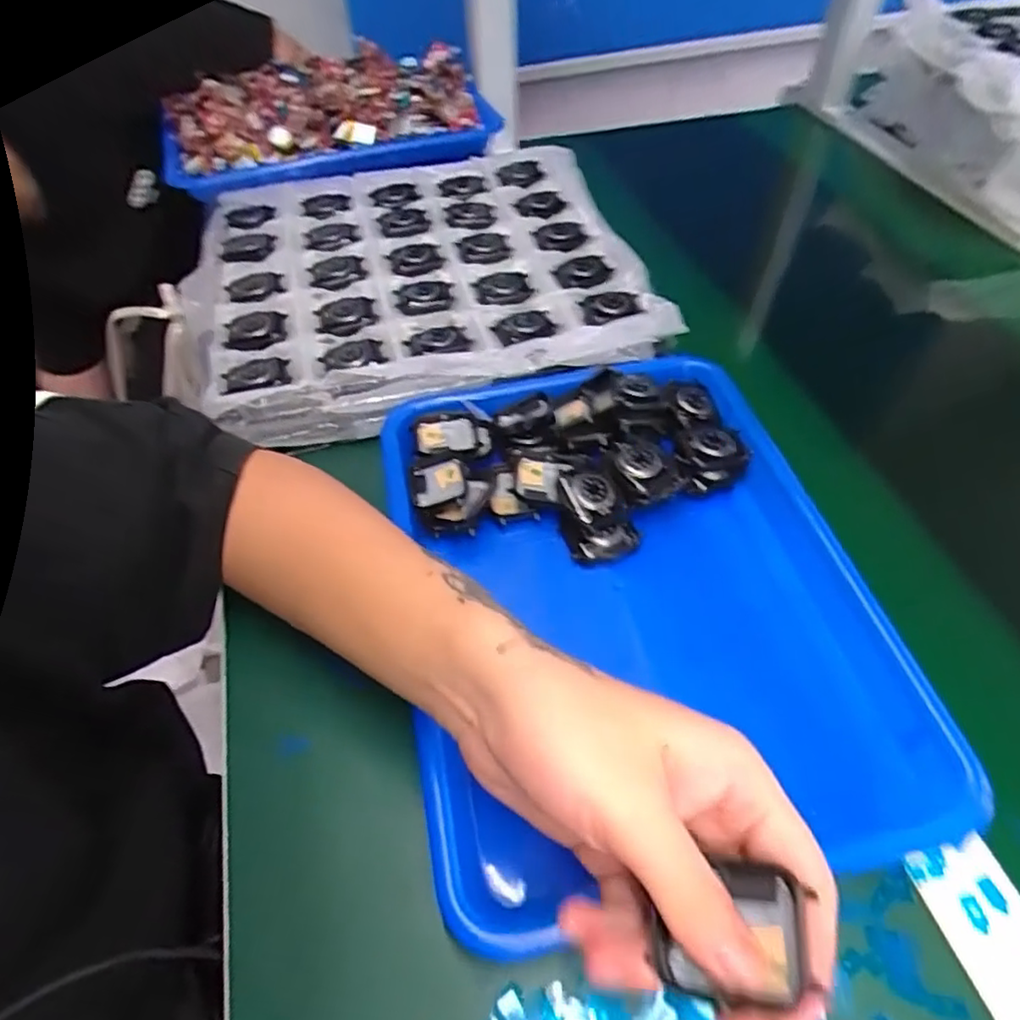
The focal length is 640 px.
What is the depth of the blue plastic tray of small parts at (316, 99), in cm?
69.1
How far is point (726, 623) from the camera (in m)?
0.356
